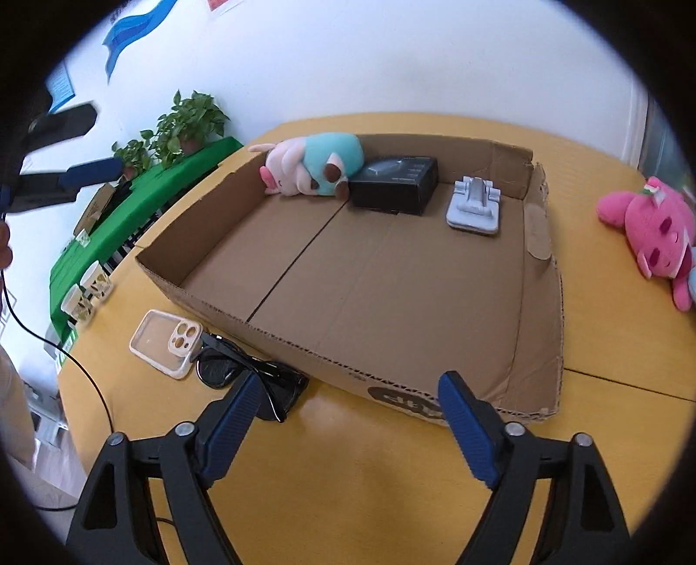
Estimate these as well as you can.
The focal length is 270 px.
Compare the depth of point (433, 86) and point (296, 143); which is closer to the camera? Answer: Point (296, 143)
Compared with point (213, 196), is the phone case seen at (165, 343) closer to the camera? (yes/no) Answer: Yes
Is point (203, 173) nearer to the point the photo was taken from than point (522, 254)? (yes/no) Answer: No
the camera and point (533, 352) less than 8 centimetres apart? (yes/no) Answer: No
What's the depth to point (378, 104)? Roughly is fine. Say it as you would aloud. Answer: Seventy-three centimetres
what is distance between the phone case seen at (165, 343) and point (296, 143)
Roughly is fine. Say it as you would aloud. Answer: Thirty-five centimetres
